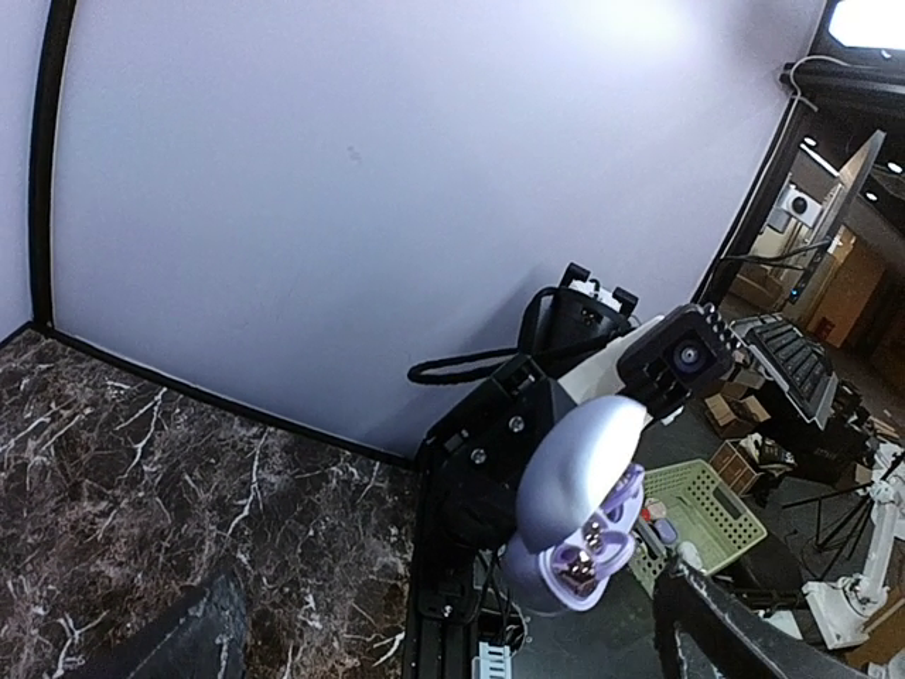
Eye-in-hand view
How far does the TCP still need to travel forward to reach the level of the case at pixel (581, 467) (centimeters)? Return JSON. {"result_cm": 3.0}
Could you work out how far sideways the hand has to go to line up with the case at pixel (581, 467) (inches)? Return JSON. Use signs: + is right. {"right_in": 1.3}
